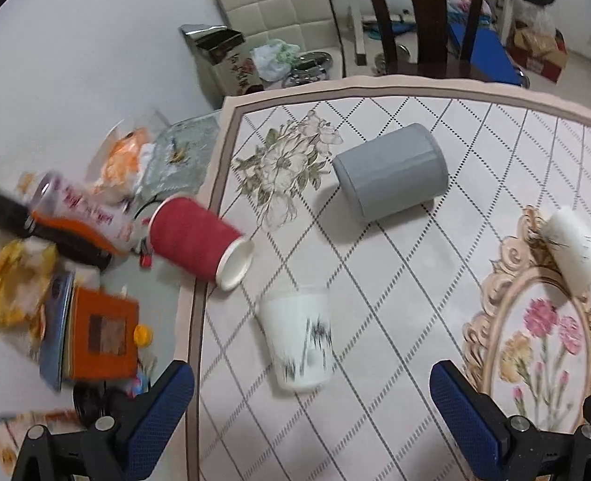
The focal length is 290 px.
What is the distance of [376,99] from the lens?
1.276 ft

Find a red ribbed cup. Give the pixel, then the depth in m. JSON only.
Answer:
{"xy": [197, 240], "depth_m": 0.296}

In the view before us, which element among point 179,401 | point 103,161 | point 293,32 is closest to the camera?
point 179,401

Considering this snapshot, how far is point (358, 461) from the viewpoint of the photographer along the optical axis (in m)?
0.227

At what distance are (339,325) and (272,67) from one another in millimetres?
927

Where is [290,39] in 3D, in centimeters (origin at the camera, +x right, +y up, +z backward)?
(-3.3, 81.4, -95.2)

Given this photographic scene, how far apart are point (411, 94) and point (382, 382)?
401mm

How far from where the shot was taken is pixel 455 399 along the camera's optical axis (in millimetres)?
81

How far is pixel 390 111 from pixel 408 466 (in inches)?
17.75

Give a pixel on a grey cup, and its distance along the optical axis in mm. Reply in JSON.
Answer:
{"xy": [389, 178], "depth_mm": 256}

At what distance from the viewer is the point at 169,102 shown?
0.680 m

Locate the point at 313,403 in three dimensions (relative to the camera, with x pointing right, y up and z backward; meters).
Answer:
(0.018, -0.168, -0.265)

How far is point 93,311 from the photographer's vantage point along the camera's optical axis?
0.296 metres

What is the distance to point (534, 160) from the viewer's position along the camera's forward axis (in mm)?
287

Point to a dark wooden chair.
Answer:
[425,11]

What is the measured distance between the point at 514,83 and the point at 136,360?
1756 mm

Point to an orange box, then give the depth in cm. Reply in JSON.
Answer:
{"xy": [103, 335], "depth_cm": 30.3}

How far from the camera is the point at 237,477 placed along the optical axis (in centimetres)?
25.0

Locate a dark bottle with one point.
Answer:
(46, 228)

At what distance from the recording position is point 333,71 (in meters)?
0.890

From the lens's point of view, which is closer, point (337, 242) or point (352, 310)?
point (352, 310)
